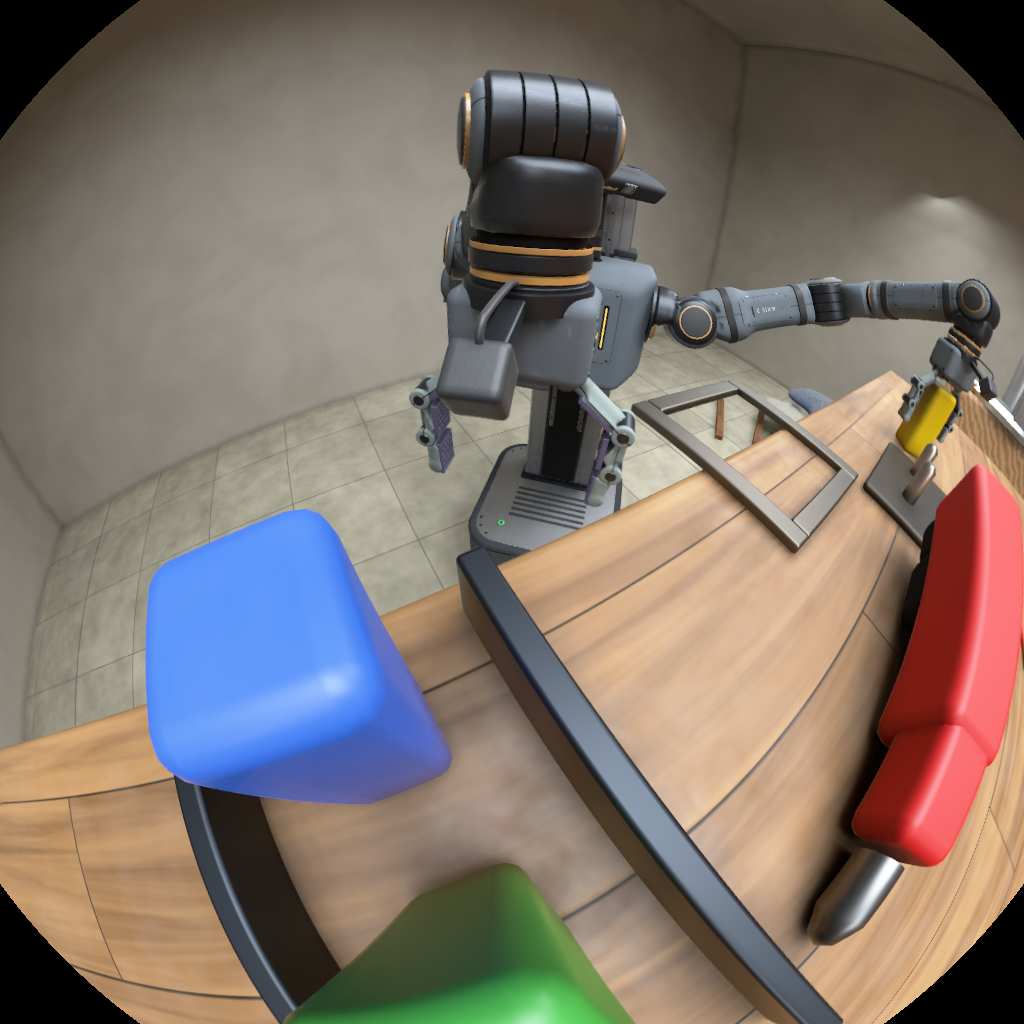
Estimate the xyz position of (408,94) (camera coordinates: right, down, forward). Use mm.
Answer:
(-469, -1893, 926)

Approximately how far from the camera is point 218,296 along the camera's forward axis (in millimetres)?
1185

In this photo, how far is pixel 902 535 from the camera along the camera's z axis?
0.250 meters

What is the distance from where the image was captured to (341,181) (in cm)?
113.3

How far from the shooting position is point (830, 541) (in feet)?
0.797

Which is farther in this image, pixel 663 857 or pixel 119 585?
pixel 119 585

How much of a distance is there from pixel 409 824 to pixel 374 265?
2040 mm

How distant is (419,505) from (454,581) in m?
0.369

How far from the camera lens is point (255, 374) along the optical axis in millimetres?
1551

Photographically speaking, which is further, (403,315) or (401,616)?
(403,315)

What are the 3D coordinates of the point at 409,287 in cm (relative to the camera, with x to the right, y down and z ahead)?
(-53.2, -116.5, 169.6)

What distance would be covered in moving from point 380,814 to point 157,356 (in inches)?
83.86

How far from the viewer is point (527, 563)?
0.736ft

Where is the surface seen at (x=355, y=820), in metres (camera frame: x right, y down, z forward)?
(-0.070, 0.138, 0.121)

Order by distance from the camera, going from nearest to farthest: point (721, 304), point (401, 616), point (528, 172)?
point (528, 172) < point (401, 616) < point (721, 304)

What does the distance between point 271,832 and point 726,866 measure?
0.213 meters

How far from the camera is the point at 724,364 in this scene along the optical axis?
2.600m

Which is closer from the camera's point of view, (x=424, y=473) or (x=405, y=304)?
(x=424, y=473)

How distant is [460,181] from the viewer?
1388 millimetres

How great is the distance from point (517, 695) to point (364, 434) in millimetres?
1772

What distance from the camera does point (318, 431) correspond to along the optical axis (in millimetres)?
1735

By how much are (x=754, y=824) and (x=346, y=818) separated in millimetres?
195

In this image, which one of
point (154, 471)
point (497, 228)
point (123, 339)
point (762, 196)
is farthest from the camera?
point (762, 196)
